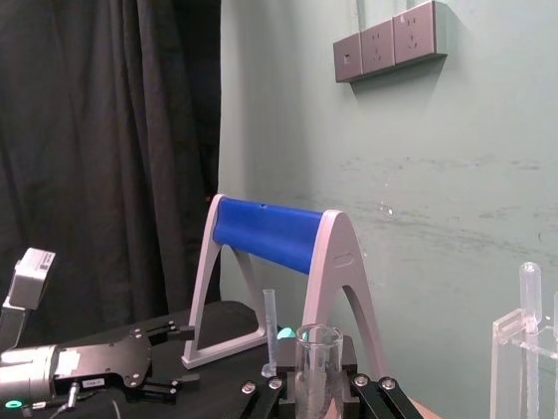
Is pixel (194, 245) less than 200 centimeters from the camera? Yep.
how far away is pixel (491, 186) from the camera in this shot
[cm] Approx. 64.0 centimeters.
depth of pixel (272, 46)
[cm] Approx. 113.4 centimeters.
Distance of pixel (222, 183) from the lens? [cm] Approx. 154.5 centimeters.
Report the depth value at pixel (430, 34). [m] Approx. 0.652 meters.
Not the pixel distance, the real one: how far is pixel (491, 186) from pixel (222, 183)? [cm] Approx. 107.5 centimeters.
